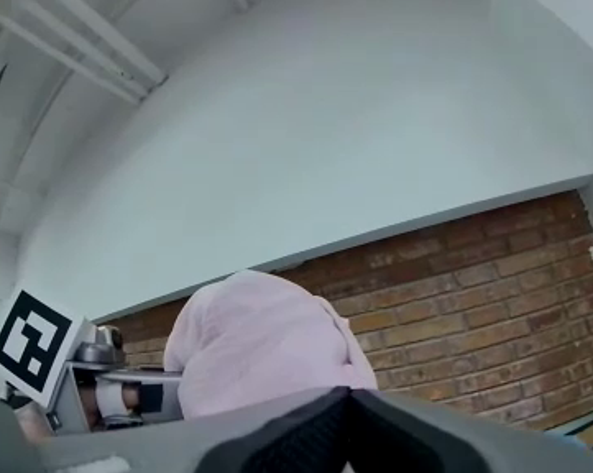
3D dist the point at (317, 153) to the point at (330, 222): 229mm
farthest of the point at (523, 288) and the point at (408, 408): the point at (523, 288)
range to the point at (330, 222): 656mm
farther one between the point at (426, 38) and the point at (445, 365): the point at (426, 38)
